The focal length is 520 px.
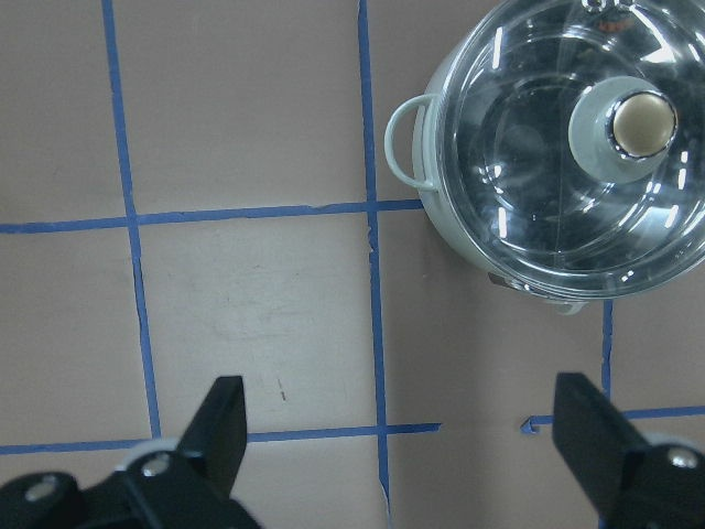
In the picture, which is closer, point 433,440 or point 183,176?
point 183,176

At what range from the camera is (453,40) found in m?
0.491

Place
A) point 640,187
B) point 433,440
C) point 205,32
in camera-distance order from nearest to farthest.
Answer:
point 640,187
point 205,32
point 433,440

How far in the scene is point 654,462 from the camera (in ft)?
0.328

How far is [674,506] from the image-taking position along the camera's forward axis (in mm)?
84

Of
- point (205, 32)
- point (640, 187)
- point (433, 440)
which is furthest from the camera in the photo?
point (433, 440)

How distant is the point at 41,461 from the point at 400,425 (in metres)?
0.384

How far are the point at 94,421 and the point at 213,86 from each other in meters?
0.367

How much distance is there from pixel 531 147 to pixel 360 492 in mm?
395

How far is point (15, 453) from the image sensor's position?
544 mm

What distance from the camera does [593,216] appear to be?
450 millimetres

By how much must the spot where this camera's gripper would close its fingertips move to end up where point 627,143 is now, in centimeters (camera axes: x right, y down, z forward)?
(15.4, -11.3, 16.0)

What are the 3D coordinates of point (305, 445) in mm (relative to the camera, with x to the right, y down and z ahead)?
(-59, 195, 548)

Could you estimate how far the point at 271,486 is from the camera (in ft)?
1.820

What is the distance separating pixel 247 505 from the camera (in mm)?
557

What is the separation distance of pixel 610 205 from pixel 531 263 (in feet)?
0.355

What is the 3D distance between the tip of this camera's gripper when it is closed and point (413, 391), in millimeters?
397

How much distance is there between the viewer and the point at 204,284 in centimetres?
52.2

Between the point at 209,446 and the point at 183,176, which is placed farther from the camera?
the point at 183,176

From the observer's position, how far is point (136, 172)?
50.4 cm

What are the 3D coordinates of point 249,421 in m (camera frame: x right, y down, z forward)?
(-0.118, 0.168, 0.543)

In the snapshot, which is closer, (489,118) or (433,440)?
(489,118)

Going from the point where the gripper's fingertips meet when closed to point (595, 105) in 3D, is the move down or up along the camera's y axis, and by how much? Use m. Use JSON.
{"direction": "up", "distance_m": 0.142}

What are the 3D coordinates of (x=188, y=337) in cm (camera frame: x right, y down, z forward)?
(-17.7, 7.7, 52.9)

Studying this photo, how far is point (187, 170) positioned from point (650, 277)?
1.372ft

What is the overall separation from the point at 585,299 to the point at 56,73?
0.514 meters

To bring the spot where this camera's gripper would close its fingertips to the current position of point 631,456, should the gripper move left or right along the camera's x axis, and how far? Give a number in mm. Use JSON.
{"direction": "right", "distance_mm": 45}
